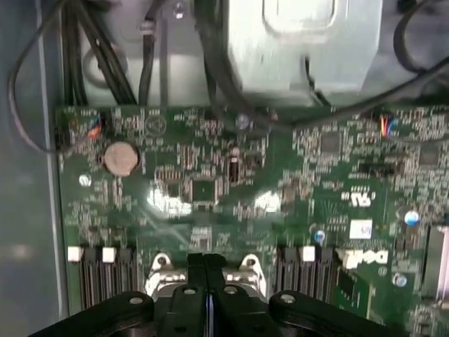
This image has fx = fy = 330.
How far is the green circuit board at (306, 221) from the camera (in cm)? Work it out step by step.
True span ≈ 23.3 cm
Endpoints: (62, 221), (443, 221)
Span in pixels = 443 - 62 = 381 px
Depth = focal length * true span / span in pixels = 330 * 23.3 / 381 = 20.2 cm
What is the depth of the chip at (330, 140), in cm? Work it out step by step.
True span ≈ 1.2 cm
Endpoints: (330, 132), (330, 153)
Span in pixels = 153 - 132 = 21 px
Depth = focal length * true span / span in pixels = 330 * 1.2 / 21 = 18.9 cm
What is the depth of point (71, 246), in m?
0.205
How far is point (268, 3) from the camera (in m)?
0.102
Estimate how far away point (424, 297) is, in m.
0.202
